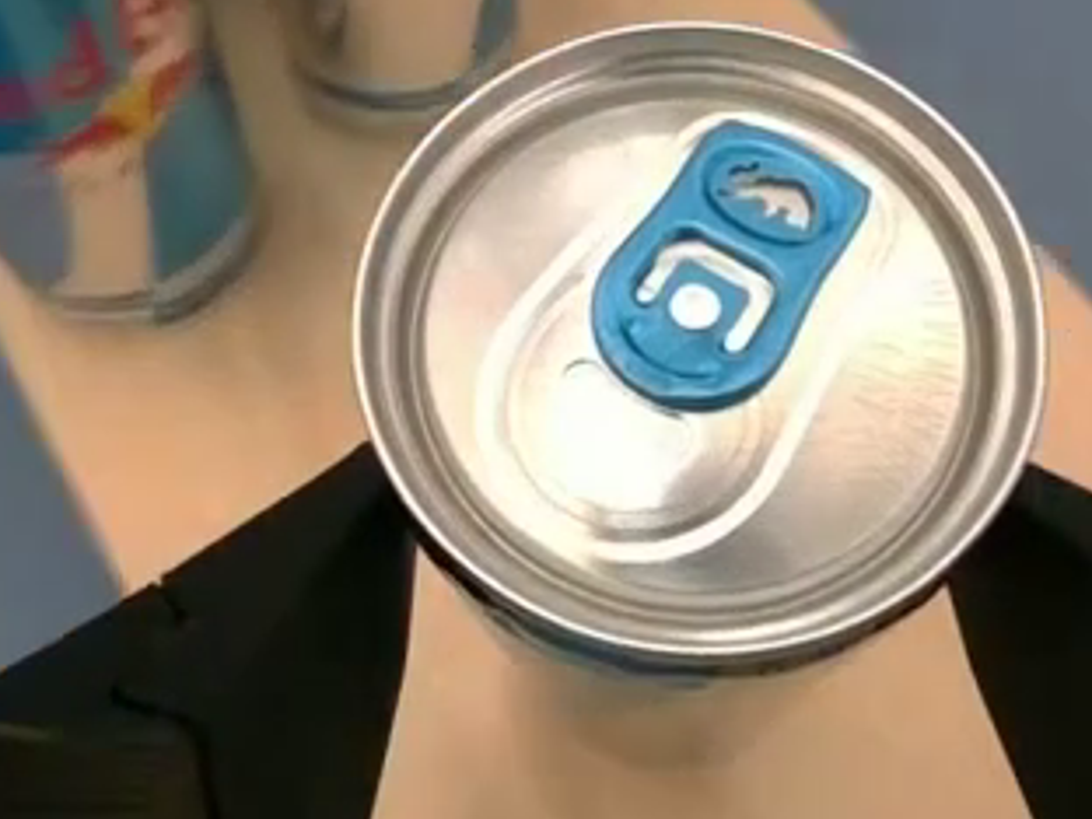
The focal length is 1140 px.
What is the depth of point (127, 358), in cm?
21.5
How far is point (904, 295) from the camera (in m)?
0.093
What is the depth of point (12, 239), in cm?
17.7
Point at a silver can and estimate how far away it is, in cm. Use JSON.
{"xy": [701, 281], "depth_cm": 9.1}
